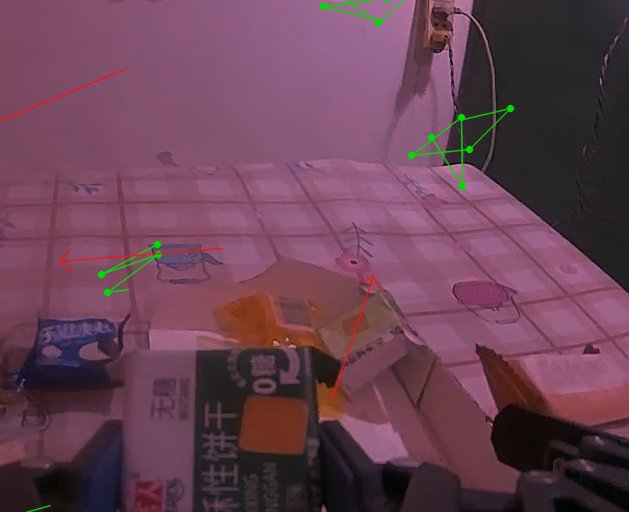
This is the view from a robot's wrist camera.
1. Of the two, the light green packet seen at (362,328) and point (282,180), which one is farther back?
point (282,180)
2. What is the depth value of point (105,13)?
98 cm
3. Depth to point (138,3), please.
99 cm
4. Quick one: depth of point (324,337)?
41 cm
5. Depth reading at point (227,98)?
115 cm
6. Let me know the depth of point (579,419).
17 cm
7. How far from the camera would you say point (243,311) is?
39 cm
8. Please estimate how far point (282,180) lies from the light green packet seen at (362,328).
32 cm
